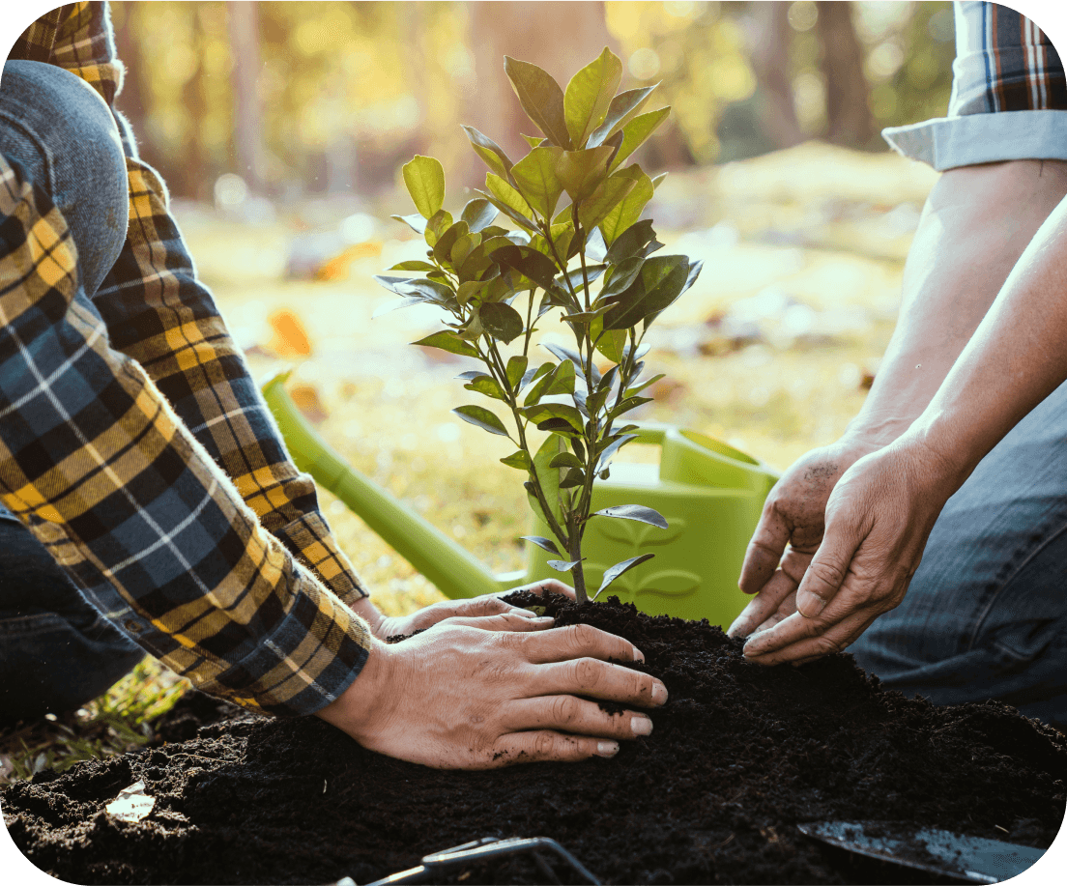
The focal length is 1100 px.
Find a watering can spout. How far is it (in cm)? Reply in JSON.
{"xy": [382, 506], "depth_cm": 76.6}
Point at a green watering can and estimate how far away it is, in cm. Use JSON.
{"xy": [673, 487], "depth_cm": 72.5}
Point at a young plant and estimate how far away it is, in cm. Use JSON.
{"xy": [560, 279], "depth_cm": 55.6}
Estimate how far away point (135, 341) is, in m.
0.620
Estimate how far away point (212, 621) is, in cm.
47.5
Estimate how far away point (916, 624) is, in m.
0.736
